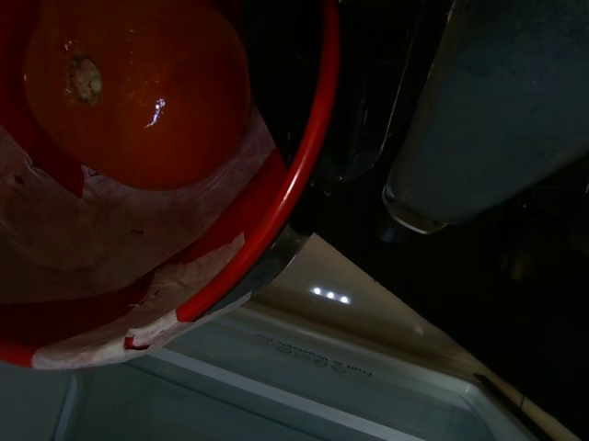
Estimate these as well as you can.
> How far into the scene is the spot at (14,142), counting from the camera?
12.7 cm
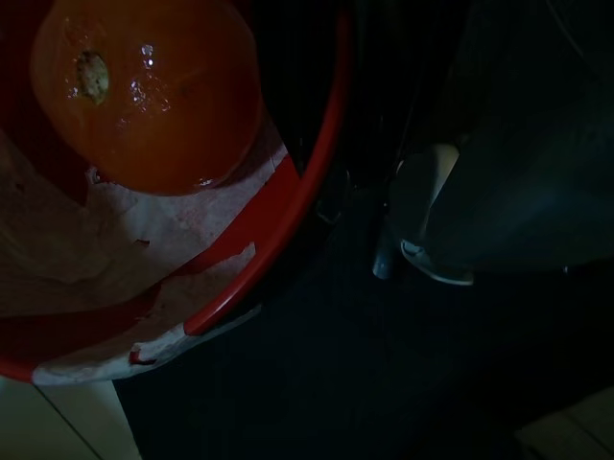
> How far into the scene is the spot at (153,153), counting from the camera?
10.4 cm
